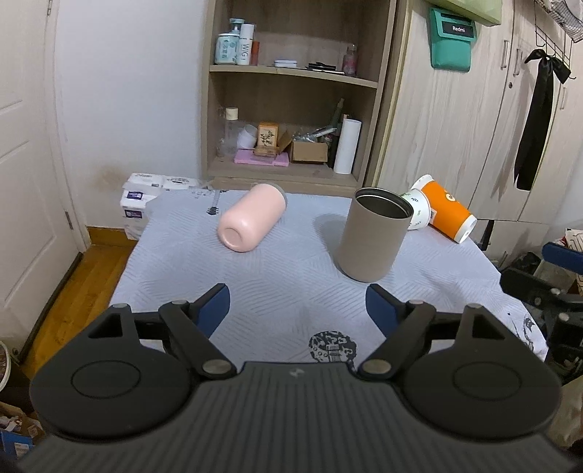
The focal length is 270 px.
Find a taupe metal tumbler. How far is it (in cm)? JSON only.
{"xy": [363, 240], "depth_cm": 30.6}
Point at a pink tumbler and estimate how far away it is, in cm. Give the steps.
Pixel: (243, 225)
Edges: (237, 201), (268, 232)
Size in pixels = sqrt((268 - 237)^2 + (232 - 201)^2) = 44 px
Physical size: about 5.7 cm
Distance = focal length * physical size / size in pixels = 270 * 5.7 / 44 = 35.0 cm
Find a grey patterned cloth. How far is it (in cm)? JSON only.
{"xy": [294, 307], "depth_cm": 29.1}
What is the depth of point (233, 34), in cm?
58.0
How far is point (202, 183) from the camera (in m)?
0.980
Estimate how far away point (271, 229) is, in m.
0.411
